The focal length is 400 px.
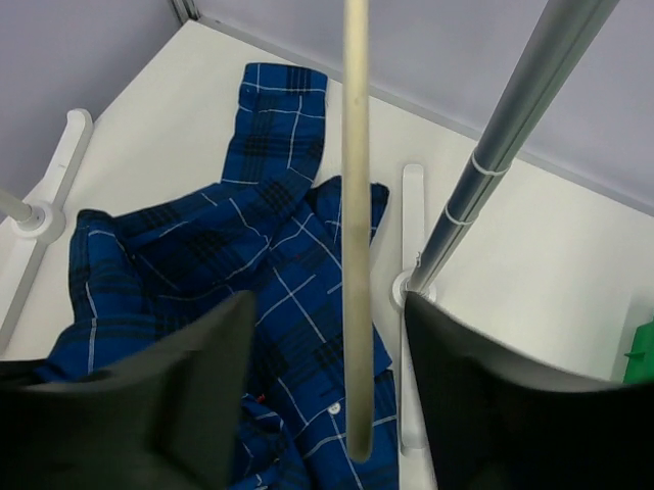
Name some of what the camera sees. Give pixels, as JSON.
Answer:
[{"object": "hanger", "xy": [355, 204]}]

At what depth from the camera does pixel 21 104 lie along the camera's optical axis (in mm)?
549

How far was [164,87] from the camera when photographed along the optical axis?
645 millimetres

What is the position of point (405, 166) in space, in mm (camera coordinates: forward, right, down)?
(588, 109, -121)

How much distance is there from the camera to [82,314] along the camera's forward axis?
29.2cm

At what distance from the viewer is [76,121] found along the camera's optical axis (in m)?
0.594

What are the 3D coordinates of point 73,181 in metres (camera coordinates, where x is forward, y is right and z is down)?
(0.583, -0.380, -0.101)

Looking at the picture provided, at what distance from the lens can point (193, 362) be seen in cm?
8.5

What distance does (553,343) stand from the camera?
495 mm

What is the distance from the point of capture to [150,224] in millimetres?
400

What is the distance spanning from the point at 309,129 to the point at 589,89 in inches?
14.31

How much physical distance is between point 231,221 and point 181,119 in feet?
0.838

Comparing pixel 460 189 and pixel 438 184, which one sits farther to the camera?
pixel 438 184

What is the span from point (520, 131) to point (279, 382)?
33.7 centimetres

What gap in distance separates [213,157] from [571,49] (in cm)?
53.1

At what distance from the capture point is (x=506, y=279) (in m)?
0.524

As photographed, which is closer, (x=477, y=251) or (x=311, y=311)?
(x=311, y=311)
